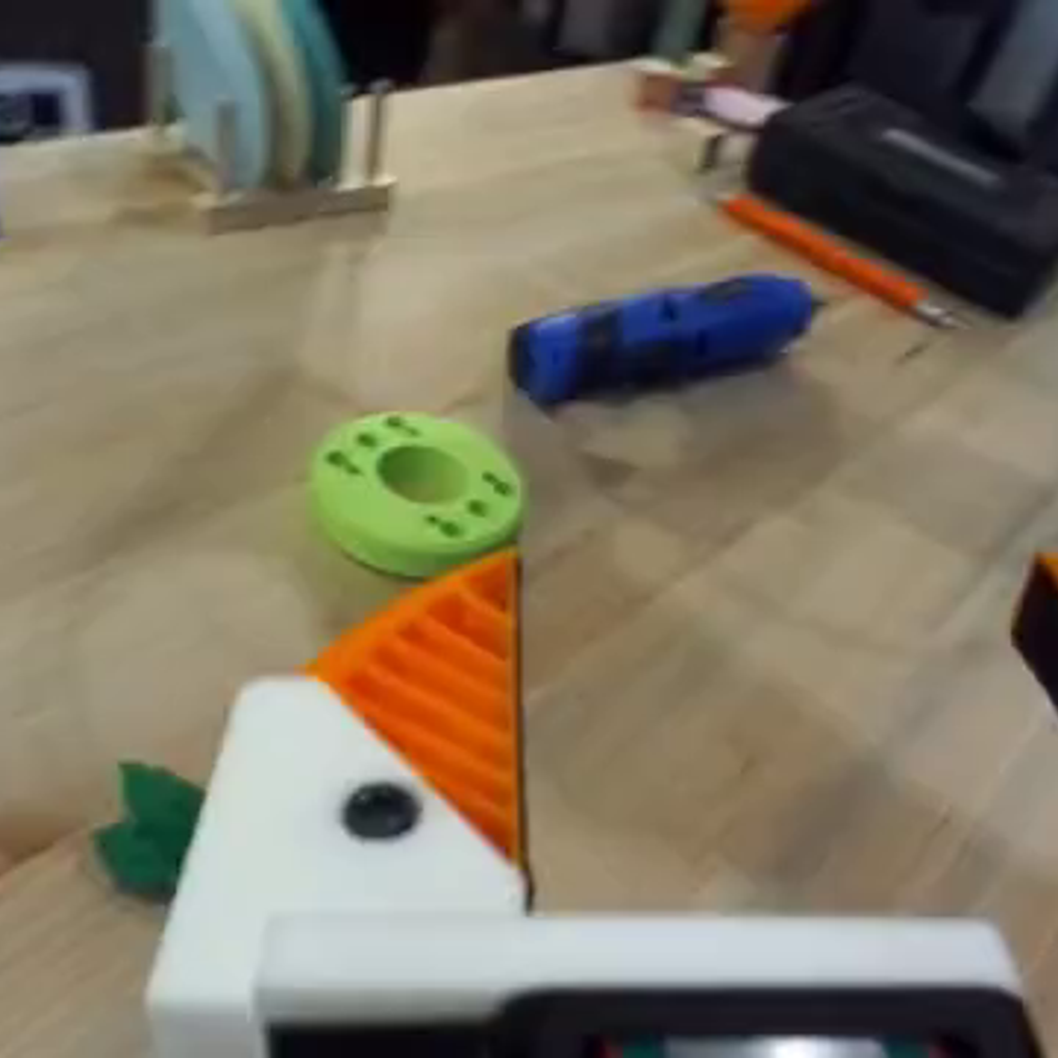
What's the depth to the lime-green round disc at <415, 486>? Tell me briefly.
18.0 in.
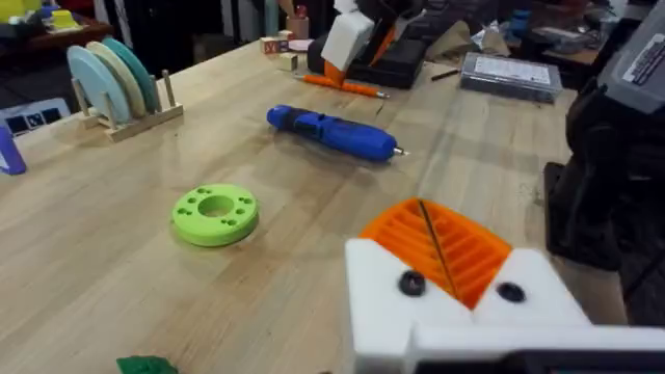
What's the depth to the lime-green round disc at <215, 211>? Tell me briefly.
16.7 in.
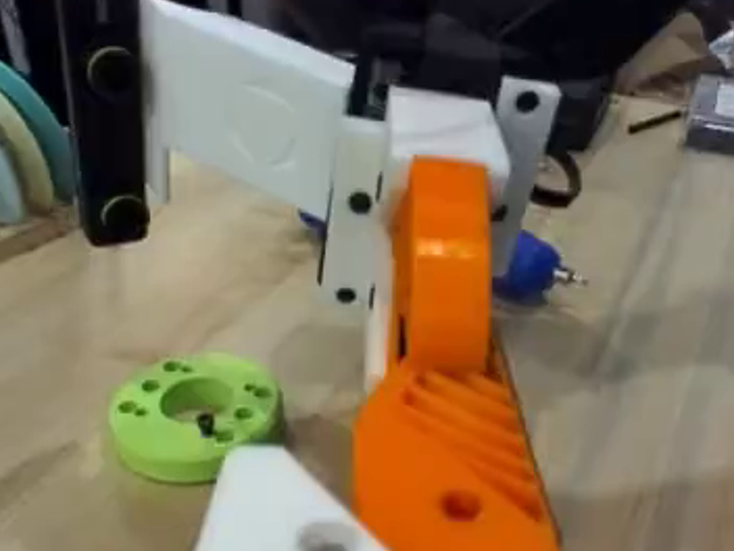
What's the depth to the lime-green disc at <194, 408>? Tell me briefly.
16.7 in.
